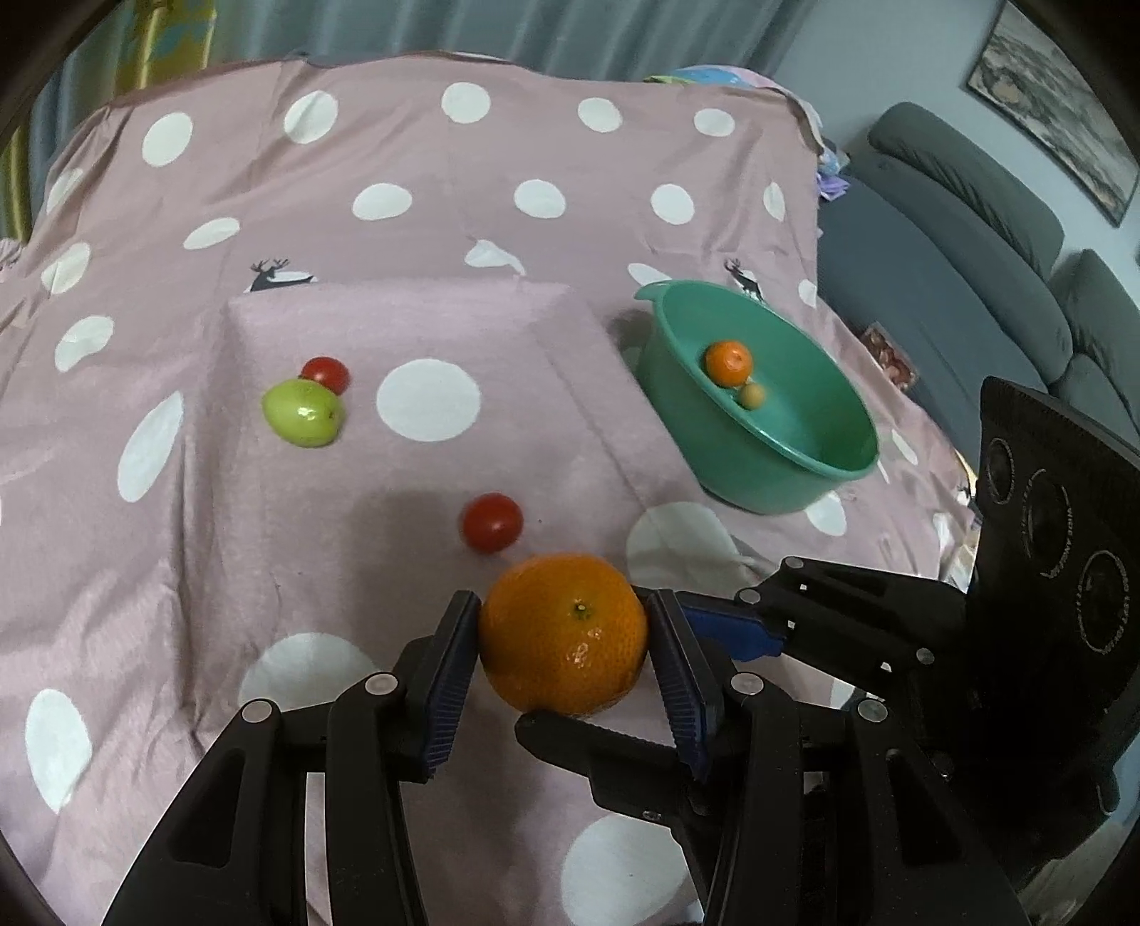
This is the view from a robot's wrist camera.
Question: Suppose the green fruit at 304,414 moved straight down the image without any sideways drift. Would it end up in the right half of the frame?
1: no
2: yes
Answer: 1

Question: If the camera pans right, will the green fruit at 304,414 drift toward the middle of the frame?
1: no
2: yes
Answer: 1

